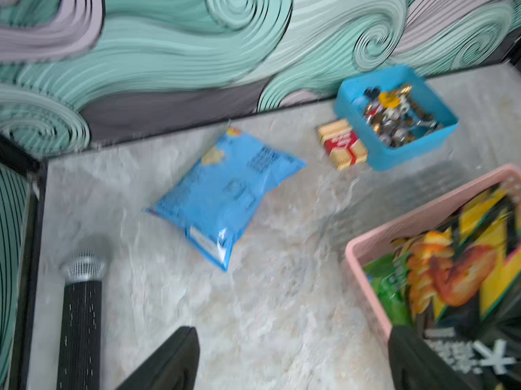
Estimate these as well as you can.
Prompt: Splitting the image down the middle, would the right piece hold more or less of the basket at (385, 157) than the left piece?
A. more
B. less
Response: A. more

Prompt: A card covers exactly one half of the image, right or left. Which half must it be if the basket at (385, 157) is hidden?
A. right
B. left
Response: A. right

